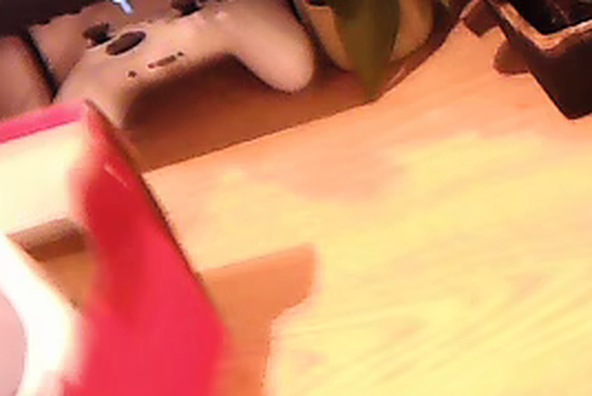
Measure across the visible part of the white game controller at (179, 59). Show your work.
Physical size: about 14.8 cm
Edges: (62, 84), (306, 34)
Apparent size = sqrt((306 - 62)^2 + (84 - 34)^2) = 249 px
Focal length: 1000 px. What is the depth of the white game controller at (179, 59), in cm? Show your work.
Depth = focal length * physical size / apparent size = 1000 * 14.8 / 249 = 59.4 cm
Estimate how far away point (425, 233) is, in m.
0.421
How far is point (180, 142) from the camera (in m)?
0.572
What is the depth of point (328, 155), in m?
0.502
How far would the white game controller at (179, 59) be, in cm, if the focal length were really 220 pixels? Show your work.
Depth = focal length * physical size / apparent size = 220 * 14.8 / 249 = 13.1 cm
